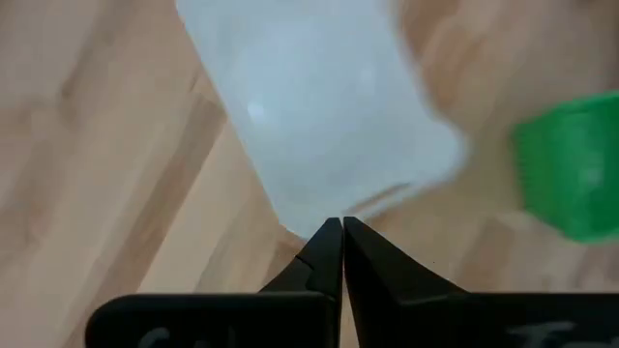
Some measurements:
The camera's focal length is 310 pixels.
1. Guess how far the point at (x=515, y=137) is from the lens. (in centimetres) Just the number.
30.4
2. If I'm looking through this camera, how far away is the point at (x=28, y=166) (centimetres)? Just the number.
25.5
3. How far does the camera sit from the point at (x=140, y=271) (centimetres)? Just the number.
27.2
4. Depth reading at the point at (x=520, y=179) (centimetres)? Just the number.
30.8
